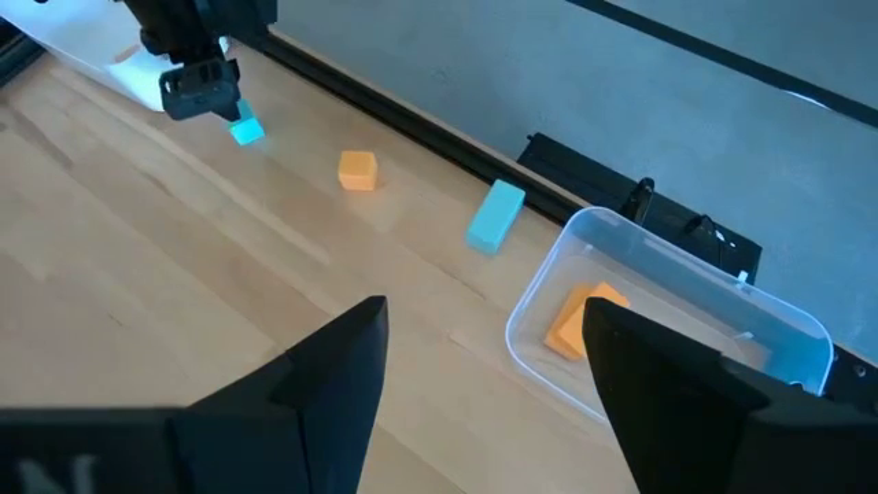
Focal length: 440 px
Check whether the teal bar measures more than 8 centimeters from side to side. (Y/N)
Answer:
N
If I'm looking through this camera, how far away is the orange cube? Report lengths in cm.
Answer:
About 43.6 centimeters
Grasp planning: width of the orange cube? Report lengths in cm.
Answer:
About 3.8 centimeters
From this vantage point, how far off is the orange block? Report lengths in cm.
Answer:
About 36.9 centimeters
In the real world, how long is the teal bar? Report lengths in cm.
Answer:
About 6.9 centimeters
